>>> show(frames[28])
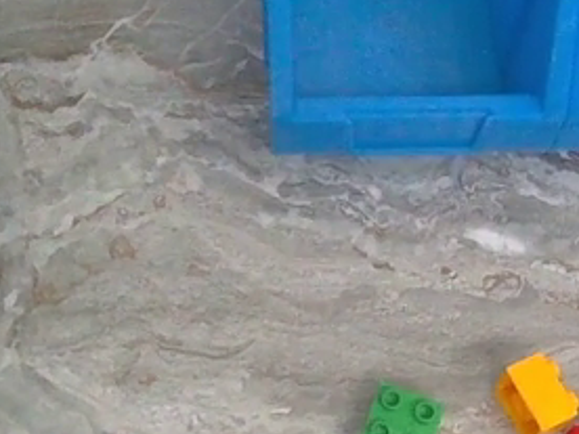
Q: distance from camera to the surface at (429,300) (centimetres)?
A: 42.8 centimeters.
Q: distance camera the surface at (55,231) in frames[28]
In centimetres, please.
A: 45.1 centimeters.
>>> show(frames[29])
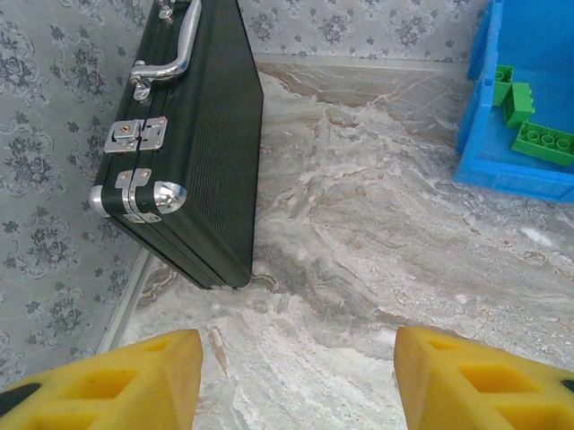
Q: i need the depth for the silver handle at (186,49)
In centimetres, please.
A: 26.6 centimeters.
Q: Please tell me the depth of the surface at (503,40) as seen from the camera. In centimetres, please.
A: 46.8 centimeters.
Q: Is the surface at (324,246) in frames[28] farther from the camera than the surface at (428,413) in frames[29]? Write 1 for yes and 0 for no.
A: 1
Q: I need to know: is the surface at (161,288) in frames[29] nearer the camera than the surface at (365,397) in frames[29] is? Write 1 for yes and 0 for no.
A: 0
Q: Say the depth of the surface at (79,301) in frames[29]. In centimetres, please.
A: 40.6 centimeters.
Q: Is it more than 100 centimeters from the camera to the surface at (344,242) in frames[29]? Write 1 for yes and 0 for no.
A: 0
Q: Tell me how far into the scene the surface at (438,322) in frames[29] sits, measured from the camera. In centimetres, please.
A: 36.0 centimeters.
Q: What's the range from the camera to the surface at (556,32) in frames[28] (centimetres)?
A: 39.5 centimeters.
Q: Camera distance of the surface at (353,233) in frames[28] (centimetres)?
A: 44.8 centimeters.
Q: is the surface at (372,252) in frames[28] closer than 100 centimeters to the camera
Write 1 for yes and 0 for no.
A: 1
